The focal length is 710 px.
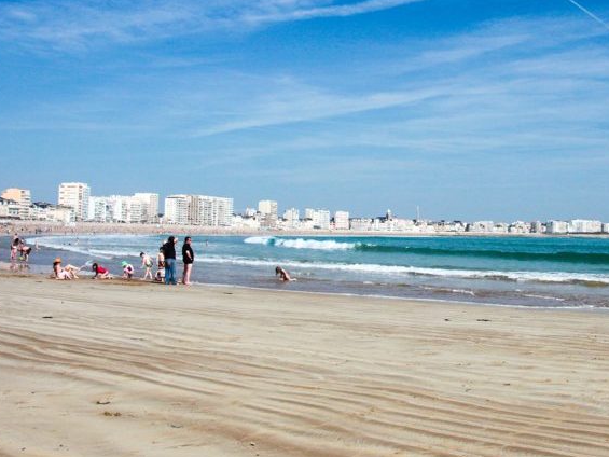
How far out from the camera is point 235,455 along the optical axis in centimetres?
386

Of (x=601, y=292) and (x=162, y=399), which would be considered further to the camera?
(x=601, y=292)

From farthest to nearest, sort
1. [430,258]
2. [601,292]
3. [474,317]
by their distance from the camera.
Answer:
[430,258] → [601,292] → [474,317]

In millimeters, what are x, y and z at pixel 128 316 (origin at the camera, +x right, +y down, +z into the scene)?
(-2474, 1266, 10758)

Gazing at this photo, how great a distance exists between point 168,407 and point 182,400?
231 millimetres

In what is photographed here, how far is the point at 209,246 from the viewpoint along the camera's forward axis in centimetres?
7760

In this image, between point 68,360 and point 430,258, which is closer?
point 68,360

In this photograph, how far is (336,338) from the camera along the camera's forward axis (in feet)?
28.7

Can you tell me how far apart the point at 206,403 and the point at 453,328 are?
607 centimetres

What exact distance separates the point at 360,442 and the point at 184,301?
10.6 metres

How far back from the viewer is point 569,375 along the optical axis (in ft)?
20.5

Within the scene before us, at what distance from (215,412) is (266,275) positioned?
23097 millimetres

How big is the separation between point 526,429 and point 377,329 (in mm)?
5746

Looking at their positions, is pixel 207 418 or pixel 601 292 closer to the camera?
pixel 207 418

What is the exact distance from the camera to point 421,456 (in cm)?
380

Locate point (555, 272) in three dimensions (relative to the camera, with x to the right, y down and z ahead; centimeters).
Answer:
(1195, 210, 3257)

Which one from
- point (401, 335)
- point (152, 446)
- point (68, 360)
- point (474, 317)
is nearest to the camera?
point (152, 446)

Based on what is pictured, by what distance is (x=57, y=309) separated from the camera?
1123 cm

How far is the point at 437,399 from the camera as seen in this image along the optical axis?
518 centimetres

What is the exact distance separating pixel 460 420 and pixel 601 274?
29620 mm

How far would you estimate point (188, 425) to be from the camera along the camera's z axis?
14.6ft

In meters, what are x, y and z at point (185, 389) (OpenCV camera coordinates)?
(-0.86, 1.20, 5.48)

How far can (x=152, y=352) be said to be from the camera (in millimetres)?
7208
